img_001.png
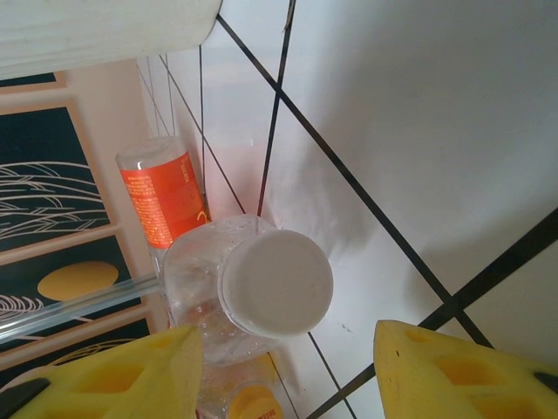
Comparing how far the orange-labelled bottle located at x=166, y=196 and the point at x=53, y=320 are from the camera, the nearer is the orange-labelled bottle located at x=166, y=196.
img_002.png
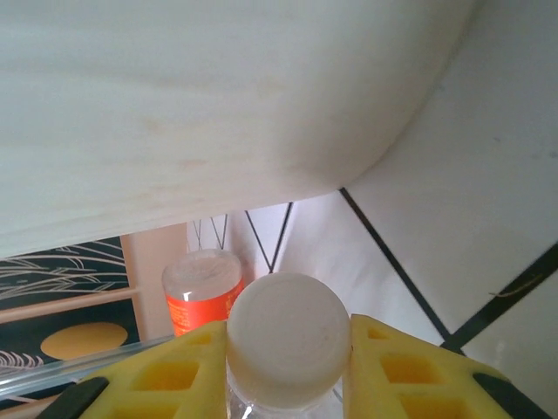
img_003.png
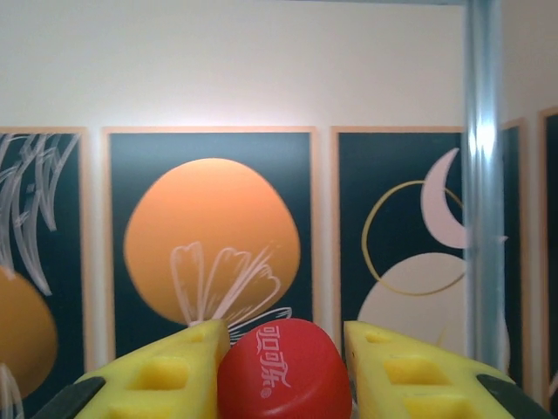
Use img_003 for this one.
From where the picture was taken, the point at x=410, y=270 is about 0.555 m away.
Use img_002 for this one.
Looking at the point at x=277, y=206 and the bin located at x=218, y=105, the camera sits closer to the bin located at x=218, y=105.
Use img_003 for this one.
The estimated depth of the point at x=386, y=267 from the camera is 0.552 m.
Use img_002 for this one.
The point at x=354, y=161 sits 0.106 m from the camera.
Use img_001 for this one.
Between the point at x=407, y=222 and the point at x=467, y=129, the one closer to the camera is the point at x=467, y=129.
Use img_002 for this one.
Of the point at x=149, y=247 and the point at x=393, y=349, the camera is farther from the point at x=149, y=247.
